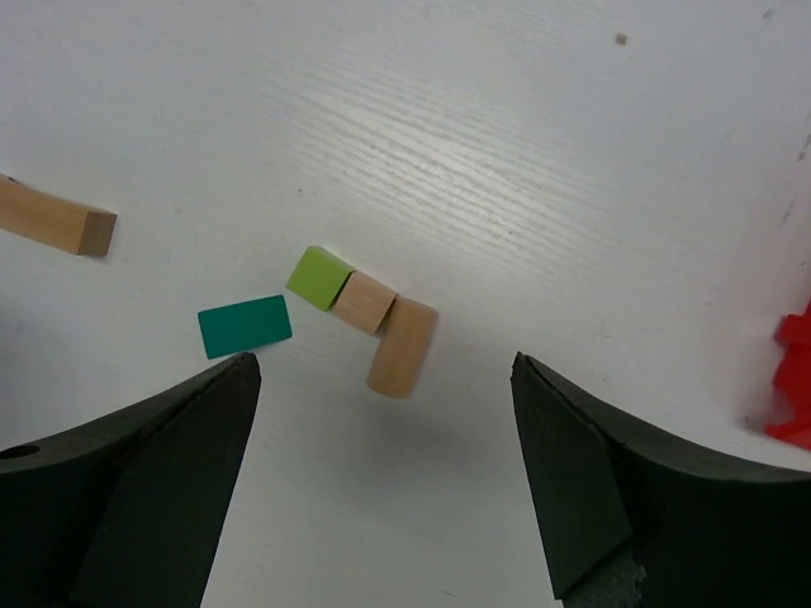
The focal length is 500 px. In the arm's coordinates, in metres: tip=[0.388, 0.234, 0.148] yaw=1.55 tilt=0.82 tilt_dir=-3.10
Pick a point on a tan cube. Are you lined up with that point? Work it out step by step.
Tan cube: pixel (364, 303)
Spot straight below the gripper: (408, 330)
Offset right in the picture ≈ -0.022 m
Offset up in the picture ≈ 0.014 m
Picture right, in the arm's axes = (cos(yaw), sin(yaw)) = (cos(1.55), sin(1.55)) = (0.021, 1.000)
Picture up, in the arm's axes = (-sin(yaw), cos(yaw)) = (-1.000, 0.021)
Move = offset right × picture right + offset up × picture up = -0.022 × (0.021, 1.000) + 0.014 × (-1.000, 0.021) = (-0.014, -0.022) m
New position = tip + move = (0.388, 0.234) + (-0.014, -0.022) = (0.374, 0.212) m
Length of the move = √((-0.014)² + (-0.022)²) = 0.026 m
Lined up (within 0.02 m)? 0.026 ≥ 0.02, so no
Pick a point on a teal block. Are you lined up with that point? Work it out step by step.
Teal block: pixel (246, 326)
Spot straight below the gripper: (408, 330)
Offset right in the picture ≈ -0.088 m
Offset up in the picture ≈ 0.000 m
Picture right, in the arm's axes = (cos(yaw), sin(yaw)) = (cos(1.55), sin(1.55)) = (0.021, 1.000)
Picture up, in the arm's axes = (-sin(yaw), cos(yaw)) = (-1.000, 0.021)
Move = offset right × picture right + offset up × picture up = -0.088 × (0.021, 1.000) + 0.000 × (-1.000, 0.021) = (-0.002, -0.088) m
New position = tip + move = (0.388, 0.234) + (-0.002, -0.088) = (0.386, 0.146) m
Length of the move = √((-0.002)² + (-0.088)²) = 0.088 m
Lined up (within 0.02 m)? 0.088 ≥ 0.02, so no
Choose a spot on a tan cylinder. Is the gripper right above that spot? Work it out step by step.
Tan cylinder: pixel (401, 354)
Spot straight below the gripper: (408, 330)
Offset right in the picture ≈ -0.004 m
Offset up in the picture ≈ -0.013 m
Picture right, in the arm's axes = (cos(yaw), sin(yaw)) = (cos(1.55), sin(1.55)) = (0.021, 1.000)
Picture up, in the arm's axes = (-sin(yaw), cos(yaw)) = (-1.000, 0.021)
Move = offset right × picture right + offset up × picture up = -0.004 × (0.021, 1.000) + (-0.013) × (-1.000, 0.021) = (0.013, -0.004) m
New position = tip + move = (0.388, 0.234) + (0.013, -0.004) = (0.401, 0.230) m
Length of the move = √(0.013² + (-0.004)²) = 0.014 m
Lined up (within 0.02 m)? 0.014 < 0.02, so yes
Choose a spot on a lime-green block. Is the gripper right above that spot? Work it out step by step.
Lime-green block: pixel (319, 278)
Spot straight below the gripper: (408, 330)
Offset right in the picture ≈ -0.045 m
Offset up in the picture ≈ 0.026 m
Picture right, in the arm's axes = (cos(yaw), sin(yaw)) = (cos(1.55), sin(1.55)) = (0.021, 1.000)
Picture up, in the arm's axes = (-sin(yaw), cos(yaw)) = (-1.000, 0.021)
Move = offset right × picture right + offset up × picture up = -0.045 × (0.021, 1.000) + 0.026 × (-1.000, 0.021) = (-0.027, -0.044) m
New position = tip + move = (0.388, 0.234) + (-0.027, -0.044) = (0.361, 0.190) m
Length of the move = √((-0.027)² + (-0.044)²) = 0.052 m
Lined up (within 0.02 m)? 0.052 ≥ 0.02, so no
